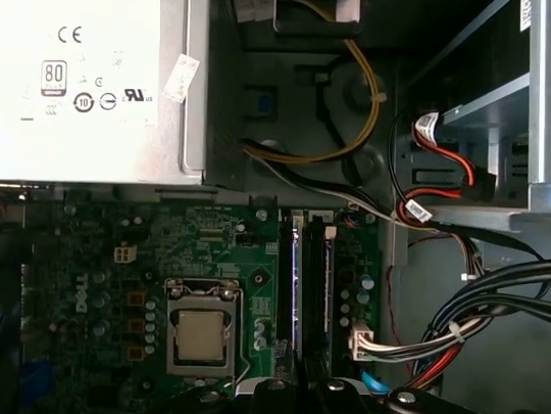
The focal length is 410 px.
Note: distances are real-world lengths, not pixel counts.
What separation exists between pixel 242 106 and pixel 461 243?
0.163m

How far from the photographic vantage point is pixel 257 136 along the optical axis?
0.932 feet

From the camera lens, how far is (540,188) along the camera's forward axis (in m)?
0.129

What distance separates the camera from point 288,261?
0.268 metres

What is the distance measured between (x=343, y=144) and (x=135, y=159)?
17.8cm

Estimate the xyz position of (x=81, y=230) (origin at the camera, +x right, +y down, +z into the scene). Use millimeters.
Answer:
(-133, 16, 275)

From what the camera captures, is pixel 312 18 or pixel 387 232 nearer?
pixel 312 18

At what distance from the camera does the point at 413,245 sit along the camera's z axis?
0.287 metres

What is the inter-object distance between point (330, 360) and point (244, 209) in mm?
113

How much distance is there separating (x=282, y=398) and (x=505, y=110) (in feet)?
0.510

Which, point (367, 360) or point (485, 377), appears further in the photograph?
point (485, 377)

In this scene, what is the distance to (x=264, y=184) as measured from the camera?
11.13 inches

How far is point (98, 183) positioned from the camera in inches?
5.35

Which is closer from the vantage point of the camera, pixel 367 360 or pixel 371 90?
pixel 371 90

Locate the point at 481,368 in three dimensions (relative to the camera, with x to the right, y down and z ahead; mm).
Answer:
(151, 119, 298)

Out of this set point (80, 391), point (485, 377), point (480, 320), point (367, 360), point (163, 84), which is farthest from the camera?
point (485, 377)

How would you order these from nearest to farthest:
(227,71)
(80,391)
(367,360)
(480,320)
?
(227,71)
(480,320)
(367,360)
(80,391)

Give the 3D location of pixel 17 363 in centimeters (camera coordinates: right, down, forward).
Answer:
(-14.6, 8.8, 22.7)

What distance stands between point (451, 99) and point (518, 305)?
10.8cm

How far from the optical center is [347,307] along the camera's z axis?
26.3 cm

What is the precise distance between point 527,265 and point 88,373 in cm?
27.9

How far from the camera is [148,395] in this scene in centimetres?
27.6

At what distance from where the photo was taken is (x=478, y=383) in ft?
0.977
